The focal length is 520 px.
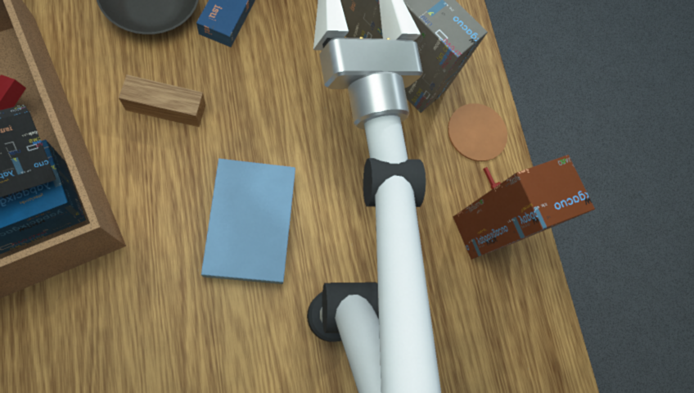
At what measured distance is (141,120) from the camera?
0.764m

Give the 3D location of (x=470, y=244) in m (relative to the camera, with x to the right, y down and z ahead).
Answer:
(0.181, 0.070, 0.767)

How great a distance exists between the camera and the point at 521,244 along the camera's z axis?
800mm

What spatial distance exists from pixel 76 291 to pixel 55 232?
3.28 inches

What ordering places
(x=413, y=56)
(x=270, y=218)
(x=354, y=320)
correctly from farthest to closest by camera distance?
(x=270, y=218) → (x=413, y=56) → (x=354, y=320)

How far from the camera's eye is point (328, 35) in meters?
0.561

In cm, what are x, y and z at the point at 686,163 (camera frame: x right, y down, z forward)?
(122.0, -11.9, 188.2)

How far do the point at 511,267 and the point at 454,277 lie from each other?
9.1 cm

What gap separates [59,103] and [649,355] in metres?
1.771

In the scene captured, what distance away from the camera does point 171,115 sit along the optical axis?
0.752 meters

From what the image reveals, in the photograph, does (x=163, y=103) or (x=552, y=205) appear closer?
(x=552, y=205)

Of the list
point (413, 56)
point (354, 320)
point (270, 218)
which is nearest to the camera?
point (354, 320)

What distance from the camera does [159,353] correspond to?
26.85 inches

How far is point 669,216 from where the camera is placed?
5.941ft

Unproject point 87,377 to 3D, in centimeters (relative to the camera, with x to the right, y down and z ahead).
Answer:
(-32.8, 22.8, 66.2)

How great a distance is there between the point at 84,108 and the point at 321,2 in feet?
1.318

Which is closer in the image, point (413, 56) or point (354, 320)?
point (354, 320)

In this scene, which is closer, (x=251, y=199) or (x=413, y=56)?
(x=413, y=56)

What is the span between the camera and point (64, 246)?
603 mm

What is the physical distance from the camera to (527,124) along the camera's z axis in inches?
71.92

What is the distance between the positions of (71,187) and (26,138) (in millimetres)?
113

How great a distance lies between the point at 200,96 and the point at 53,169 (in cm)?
21.2

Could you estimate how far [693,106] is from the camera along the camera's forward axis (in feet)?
6.417
